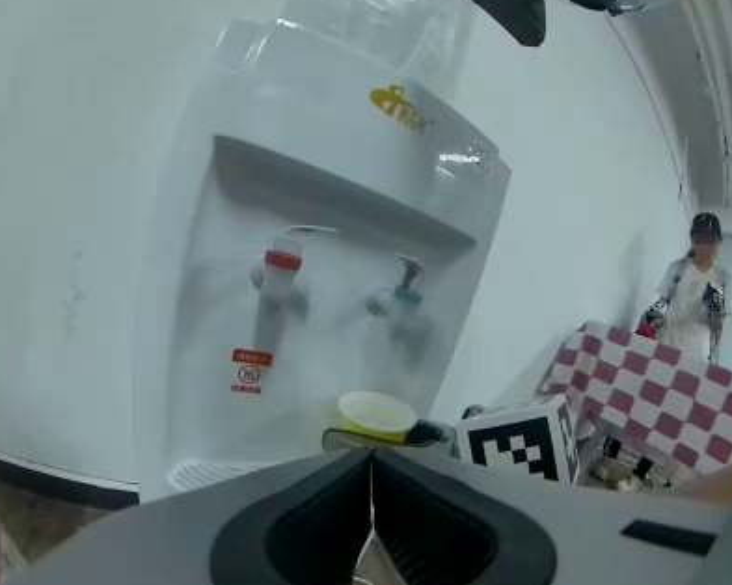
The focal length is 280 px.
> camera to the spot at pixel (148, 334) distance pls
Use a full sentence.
The distance between the lens and the spot at pixel (148, 334) is 167 mm.
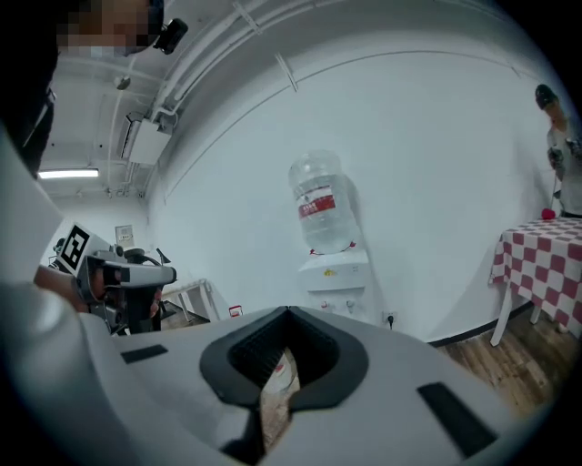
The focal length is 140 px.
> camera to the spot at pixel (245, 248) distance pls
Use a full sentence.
The distance between the lens and the spot at pixel (245, 248) is 1054 mm.
